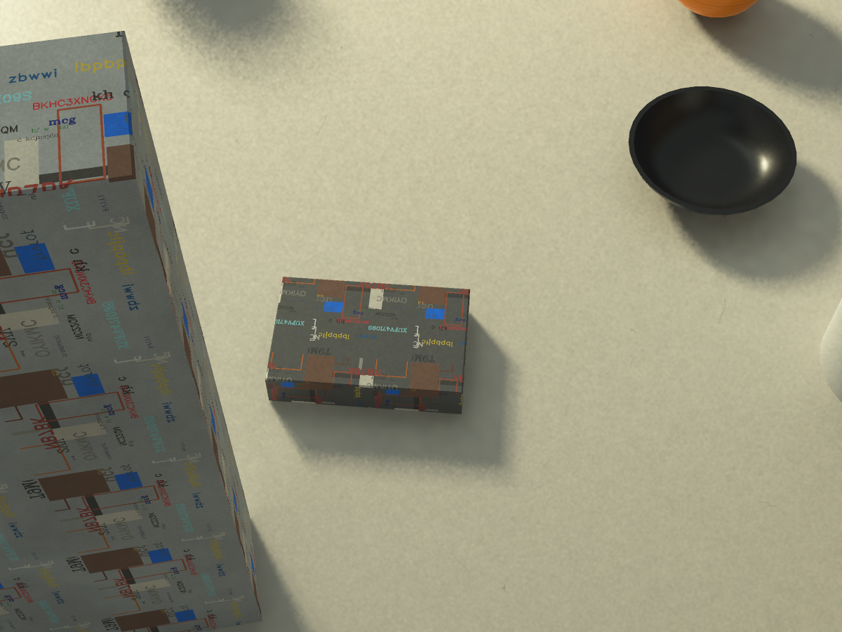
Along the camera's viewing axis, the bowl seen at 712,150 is 74.9 cm out.
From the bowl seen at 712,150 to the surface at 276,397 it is 29.7 cm.
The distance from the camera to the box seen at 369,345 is 65.2 cm.
